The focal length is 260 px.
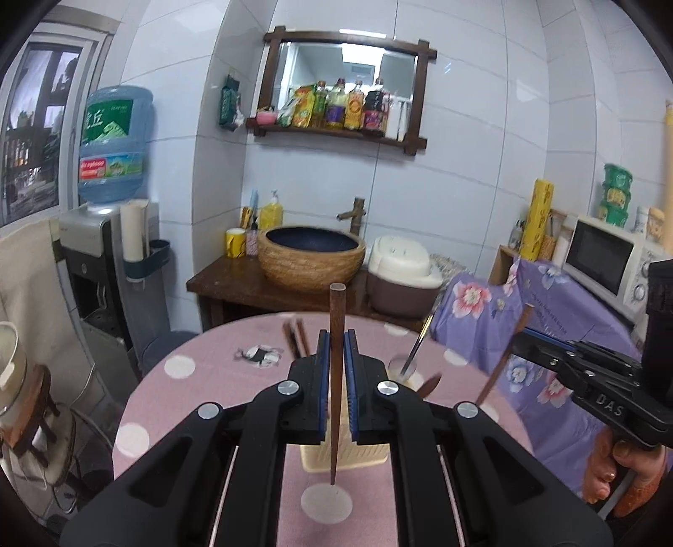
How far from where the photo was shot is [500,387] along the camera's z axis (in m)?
0.671

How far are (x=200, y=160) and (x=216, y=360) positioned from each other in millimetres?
636

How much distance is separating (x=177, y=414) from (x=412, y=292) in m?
0.632

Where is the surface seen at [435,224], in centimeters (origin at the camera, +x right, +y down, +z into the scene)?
(45.5, -22.0, 110.9)

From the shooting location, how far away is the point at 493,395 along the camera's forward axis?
0.463 m

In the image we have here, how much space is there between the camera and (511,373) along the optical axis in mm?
738

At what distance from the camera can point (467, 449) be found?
49 mm

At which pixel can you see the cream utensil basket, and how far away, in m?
(361, 456), 0.298 m

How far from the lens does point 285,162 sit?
3.440ft

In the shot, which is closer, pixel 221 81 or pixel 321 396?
pixel 321 396

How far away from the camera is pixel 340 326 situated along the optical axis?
11.8 centimetres

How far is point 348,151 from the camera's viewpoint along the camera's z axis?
101.6 cm

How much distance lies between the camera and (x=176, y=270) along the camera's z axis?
83.1 centimetres

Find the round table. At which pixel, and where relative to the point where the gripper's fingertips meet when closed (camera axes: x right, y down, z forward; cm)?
(202, 370), offset (-27.2, 16.5, 31.6)

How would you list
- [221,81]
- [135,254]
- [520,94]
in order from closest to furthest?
[135,254]
[221,81]
[520,94]

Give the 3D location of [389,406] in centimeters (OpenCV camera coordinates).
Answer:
(1.7, 4.2, 7.1)

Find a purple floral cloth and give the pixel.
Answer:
(559, 303)

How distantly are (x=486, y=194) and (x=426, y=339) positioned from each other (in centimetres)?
80.4

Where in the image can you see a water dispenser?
[109, 252]

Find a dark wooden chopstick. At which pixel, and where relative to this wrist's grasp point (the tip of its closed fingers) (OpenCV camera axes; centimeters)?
(336, 336), offset (0.0, -0.5, -1.2)

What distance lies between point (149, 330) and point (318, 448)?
2.842ft

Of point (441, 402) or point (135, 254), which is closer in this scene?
point (441, 402)

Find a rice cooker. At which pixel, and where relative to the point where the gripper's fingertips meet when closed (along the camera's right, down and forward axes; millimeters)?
[403,274], offset (181, -31, 550)
